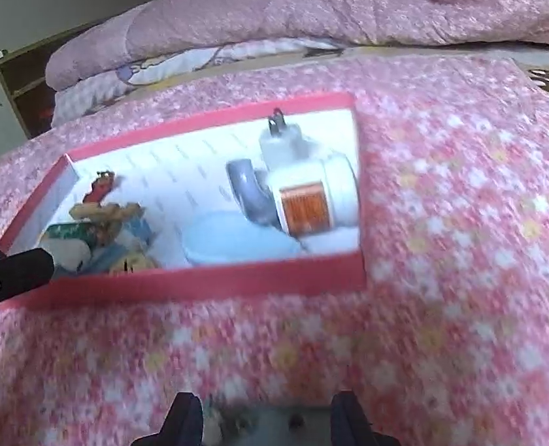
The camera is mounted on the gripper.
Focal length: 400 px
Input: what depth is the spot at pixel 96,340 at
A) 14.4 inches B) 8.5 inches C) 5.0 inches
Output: B
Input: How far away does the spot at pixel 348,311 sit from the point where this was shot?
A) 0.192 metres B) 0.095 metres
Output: A
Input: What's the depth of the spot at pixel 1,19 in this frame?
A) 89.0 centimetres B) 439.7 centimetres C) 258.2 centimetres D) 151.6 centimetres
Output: D
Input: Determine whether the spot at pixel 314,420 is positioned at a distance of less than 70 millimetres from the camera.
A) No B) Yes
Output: A
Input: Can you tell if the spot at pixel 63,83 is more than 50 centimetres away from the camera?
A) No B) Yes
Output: B
